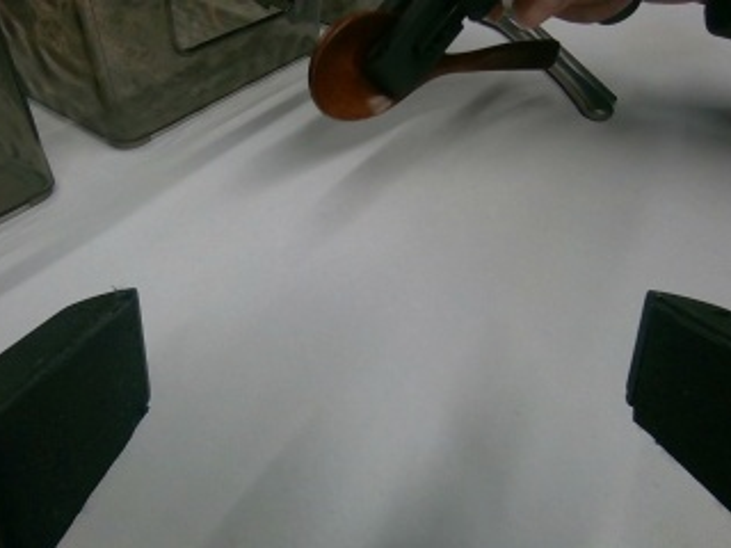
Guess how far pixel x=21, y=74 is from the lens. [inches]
Depth: 8.5 in.
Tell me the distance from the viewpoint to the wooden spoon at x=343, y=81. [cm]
20.4 cm or so.
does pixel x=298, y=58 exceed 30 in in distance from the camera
no
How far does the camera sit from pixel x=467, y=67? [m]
Pixel x=467, y=67 sits about 0.249 m away.
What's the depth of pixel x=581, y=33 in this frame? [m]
Looks like 0.374 m.
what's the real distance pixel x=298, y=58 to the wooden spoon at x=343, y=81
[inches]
Best guess: 3.8 in.
